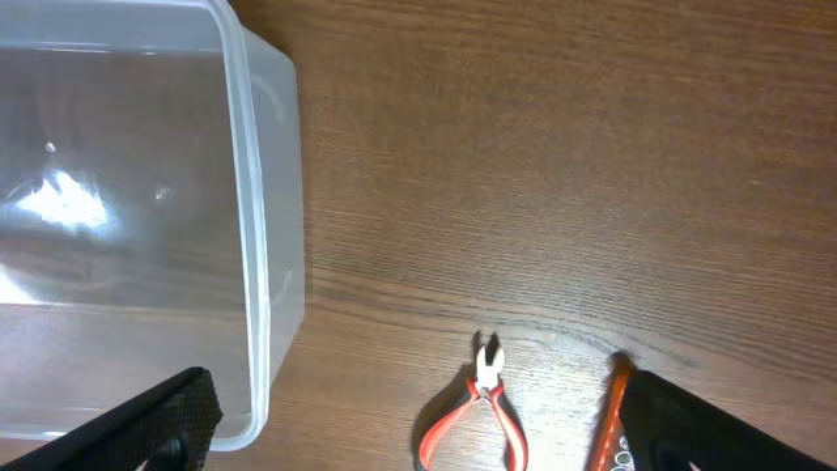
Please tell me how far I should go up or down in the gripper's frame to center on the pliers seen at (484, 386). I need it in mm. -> Down 133 millimetres.
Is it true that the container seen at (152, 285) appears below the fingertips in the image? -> No.
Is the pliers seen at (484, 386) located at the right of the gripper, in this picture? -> Yes.
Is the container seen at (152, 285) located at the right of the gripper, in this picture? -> No.
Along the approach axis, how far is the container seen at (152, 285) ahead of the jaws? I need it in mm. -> 163 millimetres.
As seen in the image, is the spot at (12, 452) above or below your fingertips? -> Below.
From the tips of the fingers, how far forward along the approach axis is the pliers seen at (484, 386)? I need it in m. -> 0.138 metres.
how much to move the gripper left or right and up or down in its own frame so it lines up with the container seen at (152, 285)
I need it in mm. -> Left 172 millimetres; down 73 millimetres.
